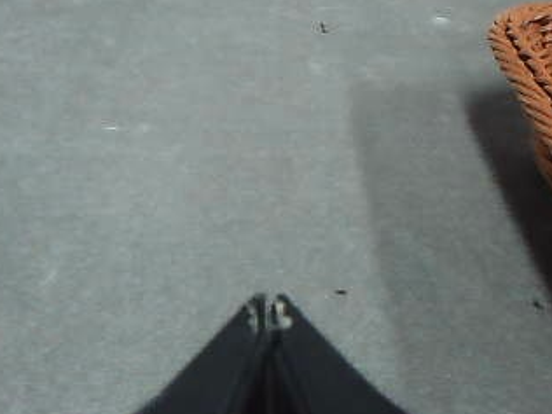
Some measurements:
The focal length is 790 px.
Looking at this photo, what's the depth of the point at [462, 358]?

28.0 centimeters.

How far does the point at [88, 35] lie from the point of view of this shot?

49.1 centimeters.

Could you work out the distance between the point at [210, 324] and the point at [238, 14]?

28.0 centimeters.

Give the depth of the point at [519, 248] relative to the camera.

32.6 centimeters.

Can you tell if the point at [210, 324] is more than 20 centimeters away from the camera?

Yes.

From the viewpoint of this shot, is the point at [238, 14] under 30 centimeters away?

No.

